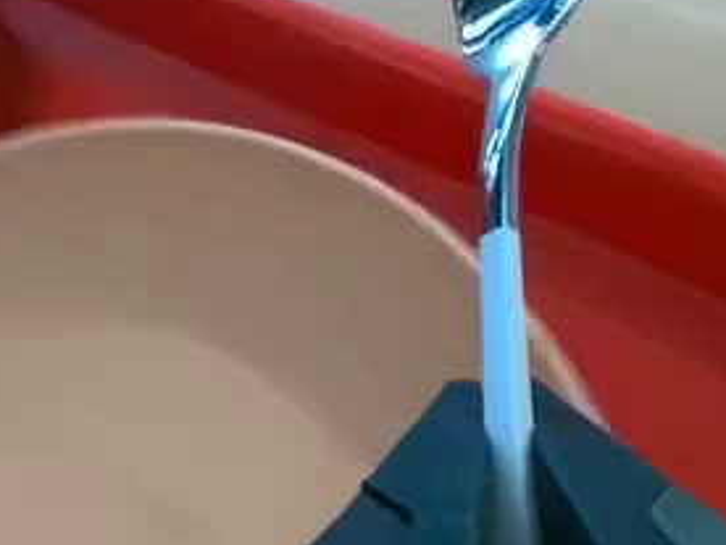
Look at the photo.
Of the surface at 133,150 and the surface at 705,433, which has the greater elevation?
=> the surface at 133,150
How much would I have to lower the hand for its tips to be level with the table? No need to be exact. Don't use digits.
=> eight centimetres
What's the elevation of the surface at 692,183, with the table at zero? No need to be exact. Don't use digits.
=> two centimetres
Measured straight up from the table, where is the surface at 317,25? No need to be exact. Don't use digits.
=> two centimetres
